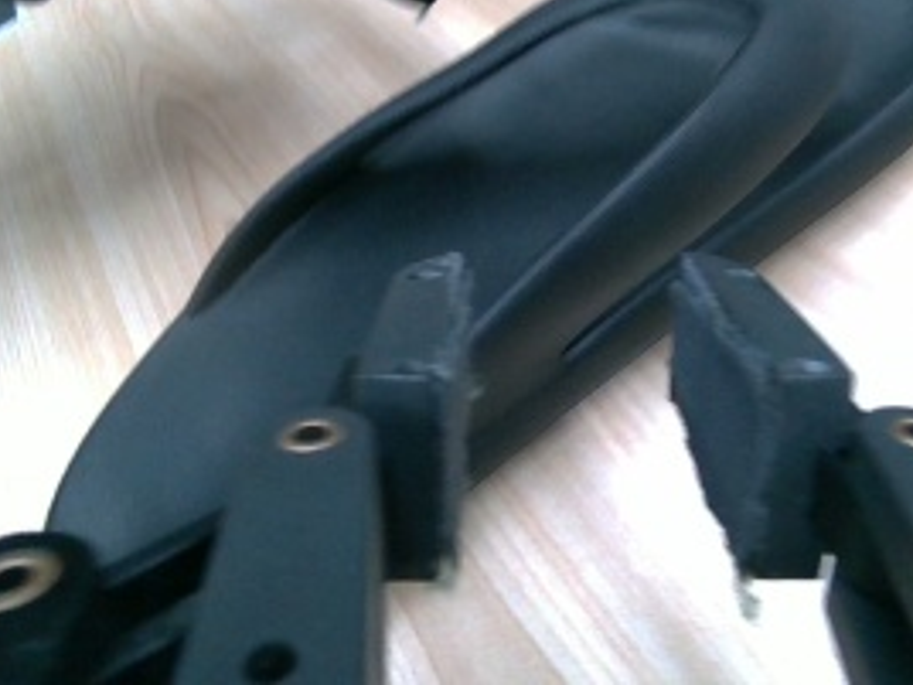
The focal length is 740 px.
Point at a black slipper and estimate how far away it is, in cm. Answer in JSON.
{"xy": [798, 22], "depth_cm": 15.5}
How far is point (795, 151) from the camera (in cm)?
18.0
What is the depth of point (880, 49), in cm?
19.4
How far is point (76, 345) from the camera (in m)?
0.244
